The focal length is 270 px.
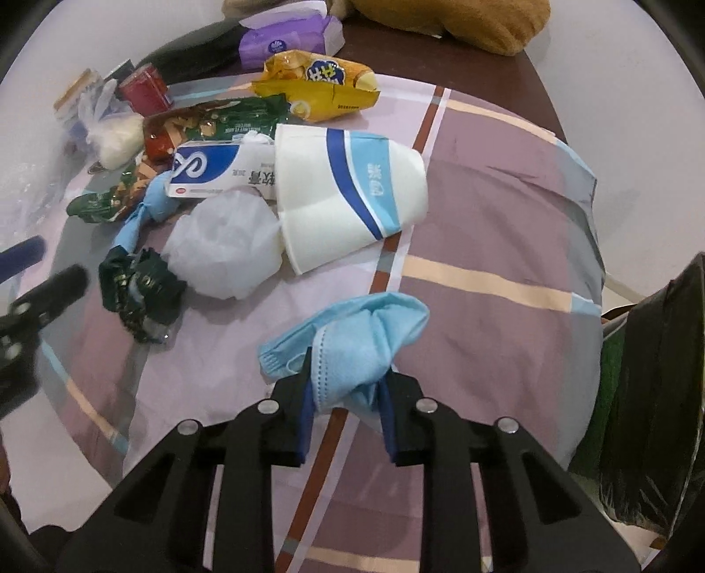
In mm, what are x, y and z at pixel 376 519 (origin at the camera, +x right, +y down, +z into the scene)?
(16, 142, 119)

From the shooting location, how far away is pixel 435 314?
6.32 inches

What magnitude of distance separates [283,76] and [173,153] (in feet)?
0.420

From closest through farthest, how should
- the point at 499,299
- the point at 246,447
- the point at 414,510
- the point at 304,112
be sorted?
1. the point at 246,447
2. the point at 414,510
3. the point at 499,299
4. the point at 304,112

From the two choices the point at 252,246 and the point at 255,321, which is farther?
the point at 255,321

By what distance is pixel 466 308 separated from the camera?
0.525 ft

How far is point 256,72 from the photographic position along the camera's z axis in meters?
0.279

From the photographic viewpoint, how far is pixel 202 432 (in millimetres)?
63

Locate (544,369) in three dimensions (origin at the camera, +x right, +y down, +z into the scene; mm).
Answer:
(129, 55, 139)

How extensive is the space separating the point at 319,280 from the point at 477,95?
0.977ft

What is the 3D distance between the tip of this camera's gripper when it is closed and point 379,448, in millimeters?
60

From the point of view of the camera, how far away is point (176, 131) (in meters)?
0.184

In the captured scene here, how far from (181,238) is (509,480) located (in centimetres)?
17.4

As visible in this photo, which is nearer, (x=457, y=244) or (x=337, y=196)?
(x=337, y=196)

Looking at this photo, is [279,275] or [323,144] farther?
[279,275]

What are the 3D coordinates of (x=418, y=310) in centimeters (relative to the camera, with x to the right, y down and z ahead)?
(2.8, 1.0, 10.7)

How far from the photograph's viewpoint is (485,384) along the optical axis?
0.467ft

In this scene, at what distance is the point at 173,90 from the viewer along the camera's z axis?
29.3 cm

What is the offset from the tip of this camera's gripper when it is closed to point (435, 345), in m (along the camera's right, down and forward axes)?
(0.051, -0.001, 0.025)

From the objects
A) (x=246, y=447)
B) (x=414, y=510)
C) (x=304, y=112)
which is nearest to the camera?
(x=246, y=447)

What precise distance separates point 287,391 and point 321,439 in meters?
0.076

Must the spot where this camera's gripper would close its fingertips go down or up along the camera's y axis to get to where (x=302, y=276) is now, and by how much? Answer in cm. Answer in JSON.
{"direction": "up", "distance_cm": 4.3}

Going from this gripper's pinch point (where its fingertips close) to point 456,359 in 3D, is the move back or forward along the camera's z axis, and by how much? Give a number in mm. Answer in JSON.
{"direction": "forward", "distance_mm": 21}

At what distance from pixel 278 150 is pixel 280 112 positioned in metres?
0.111

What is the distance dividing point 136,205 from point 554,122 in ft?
1.638

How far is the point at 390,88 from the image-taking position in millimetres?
238

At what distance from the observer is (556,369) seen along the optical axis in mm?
138
